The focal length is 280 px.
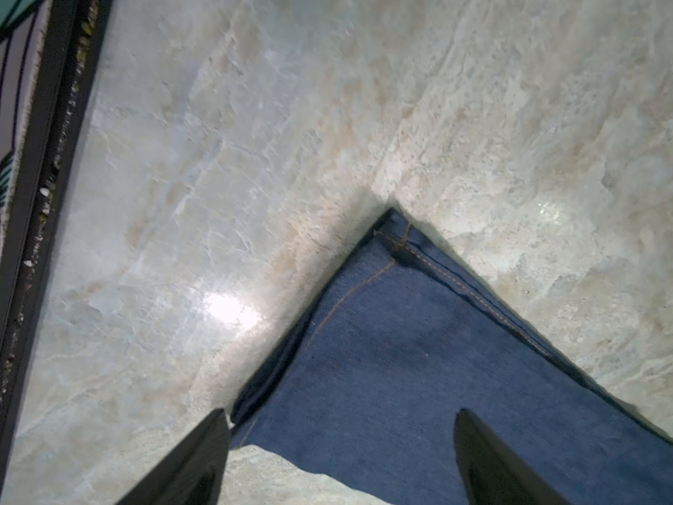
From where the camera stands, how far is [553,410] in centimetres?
23.1

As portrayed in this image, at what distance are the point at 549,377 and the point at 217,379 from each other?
24.4cm

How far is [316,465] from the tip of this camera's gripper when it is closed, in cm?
16.1

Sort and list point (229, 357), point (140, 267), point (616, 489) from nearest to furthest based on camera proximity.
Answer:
1. point (140, 267)
2. point (229, 357)
3. point (616, 489)

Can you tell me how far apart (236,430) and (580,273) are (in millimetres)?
252

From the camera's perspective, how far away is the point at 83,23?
157 millimetres

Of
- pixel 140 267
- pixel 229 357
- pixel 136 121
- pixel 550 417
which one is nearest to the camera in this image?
pixel 136 121

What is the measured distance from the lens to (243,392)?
0.185 m

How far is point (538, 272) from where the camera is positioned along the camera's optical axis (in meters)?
0.183

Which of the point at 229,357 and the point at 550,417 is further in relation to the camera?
the point at 550,417

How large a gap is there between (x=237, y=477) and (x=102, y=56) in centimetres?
25.7

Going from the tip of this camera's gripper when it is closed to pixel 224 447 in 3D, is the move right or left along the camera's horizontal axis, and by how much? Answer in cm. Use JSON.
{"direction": "left", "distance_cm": 3.5}

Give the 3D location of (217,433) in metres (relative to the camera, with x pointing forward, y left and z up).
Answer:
(0.082, 0.035, -0.050)

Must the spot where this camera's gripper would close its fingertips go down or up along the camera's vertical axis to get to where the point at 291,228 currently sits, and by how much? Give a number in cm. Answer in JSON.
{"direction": "up", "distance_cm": 6.5}

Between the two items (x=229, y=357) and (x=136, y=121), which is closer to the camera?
(x=136, y=121)

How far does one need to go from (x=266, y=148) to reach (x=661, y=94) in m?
0.212

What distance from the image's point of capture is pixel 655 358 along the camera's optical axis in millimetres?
226

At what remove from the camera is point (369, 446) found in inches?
8.62

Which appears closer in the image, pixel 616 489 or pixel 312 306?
pixel 312 306

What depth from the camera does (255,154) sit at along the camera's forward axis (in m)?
0.139

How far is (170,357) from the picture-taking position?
172mm

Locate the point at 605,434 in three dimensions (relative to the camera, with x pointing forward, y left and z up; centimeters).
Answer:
(24.7, -24.3, -15.3)

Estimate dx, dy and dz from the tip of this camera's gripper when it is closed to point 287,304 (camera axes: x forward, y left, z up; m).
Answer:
(0.076, 0.030, 0.024)

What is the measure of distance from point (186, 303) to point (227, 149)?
84mm

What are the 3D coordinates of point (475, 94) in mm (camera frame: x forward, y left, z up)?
(141, -69, 73)

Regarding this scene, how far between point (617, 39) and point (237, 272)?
223 millimetres

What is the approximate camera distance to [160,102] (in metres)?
0.128
